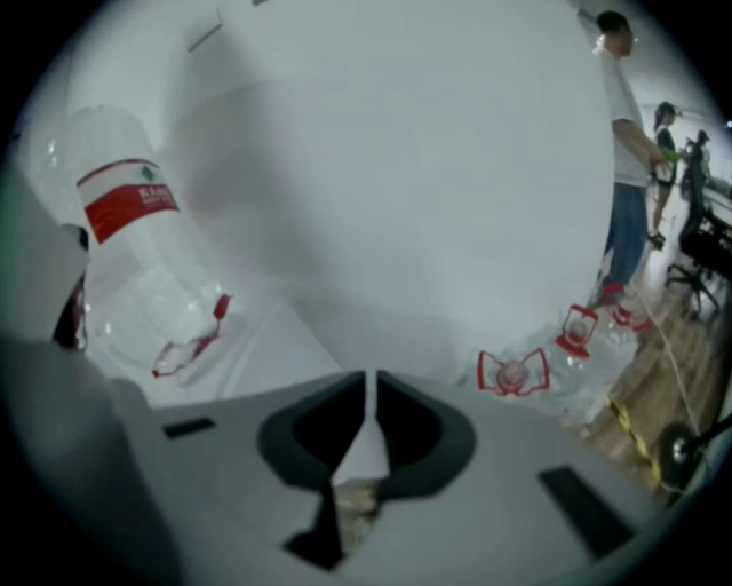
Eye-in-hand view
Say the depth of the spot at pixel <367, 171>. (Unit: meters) 0.227 m
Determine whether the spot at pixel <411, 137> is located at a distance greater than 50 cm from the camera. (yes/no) no
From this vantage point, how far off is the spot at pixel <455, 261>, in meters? 0.306 m
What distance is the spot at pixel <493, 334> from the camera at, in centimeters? 39.7 cm
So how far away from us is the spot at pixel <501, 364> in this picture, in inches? 14.0 in
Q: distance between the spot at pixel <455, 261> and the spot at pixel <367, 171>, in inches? 8.7 in
